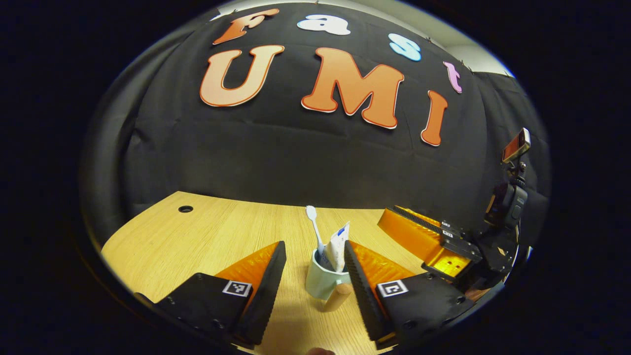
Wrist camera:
Q: What is the depth value of the surface at column 383, row 118? (Unit: cm) Return JSON.
A: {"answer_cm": 56.3}
Q: Report the depth value at the surface at column 225, row 196. (Unit: cm) Return JSON.
A: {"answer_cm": 57.8}
Q: Does the surface at column 361, row 285 lie farther from the camera than the surface at column 302, row 69? Return JSON.
A: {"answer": false}
Q: camera to the surface at column 431, row 134 distance pls
(Unit: cm) Return JSON.
A: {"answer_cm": 61.2}
Q: what depth is the surface at column 338, row 66 at
(Unit: cm) Return JSON.
A: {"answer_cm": 46.9}
